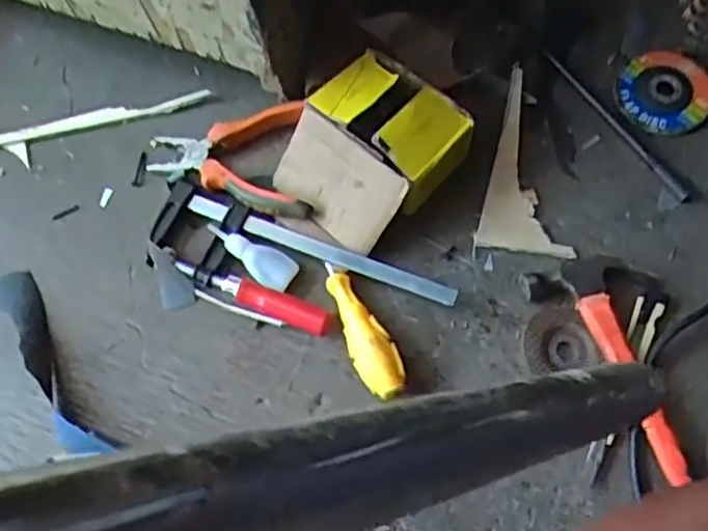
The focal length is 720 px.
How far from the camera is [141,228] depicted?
0.603 meters

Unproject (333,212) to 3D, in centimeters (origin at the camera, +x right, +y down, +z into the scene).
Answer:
(-1.6, -4.3, 57.0)

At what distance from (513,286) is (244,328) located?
217 mm

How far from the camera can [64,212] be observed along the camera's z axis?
61.8 cm

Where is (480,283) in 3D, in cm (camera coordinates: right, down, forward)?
(10.2, 1.5, 58.1)

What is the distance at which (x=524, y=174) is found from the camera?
61.1 cm

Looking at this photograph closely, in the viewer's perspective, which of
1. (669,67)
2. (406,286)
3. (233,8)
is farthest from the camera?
(669,67)

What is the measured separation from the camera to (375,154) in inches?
21.70

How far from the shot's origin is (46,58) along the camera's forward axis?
0.663 meters

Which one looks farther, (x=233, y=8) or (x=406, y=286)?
(x=406, y=286)

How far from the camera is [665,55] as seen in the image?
61.6 cm

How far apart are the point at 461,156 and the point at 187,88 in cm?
25.6

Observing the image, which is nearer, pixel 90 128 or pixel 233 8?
pixel 233 8

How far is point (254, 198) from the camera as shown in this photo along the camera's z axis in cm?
58.7

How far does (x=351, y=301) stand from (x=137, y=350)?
175 mm

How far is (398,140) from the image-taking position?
59.1 centimetres

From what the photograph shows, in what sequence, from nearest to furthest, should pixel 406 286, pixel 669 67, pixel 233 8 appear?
pixel 233 8, pixel 406 286, pixel 669 67

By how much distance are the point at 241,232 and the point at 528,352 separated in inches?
9.68

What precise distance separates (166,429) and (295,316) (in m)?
0.129

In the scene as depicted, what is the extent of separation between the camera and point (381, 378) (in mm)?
527

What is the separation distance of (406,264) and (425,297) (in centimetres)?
3.2

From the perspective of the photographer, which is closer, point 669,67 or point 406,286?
point 406,286

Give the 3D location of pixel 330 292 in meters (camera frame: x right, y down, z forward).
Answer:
(-0.018, 0.022, 0.566)
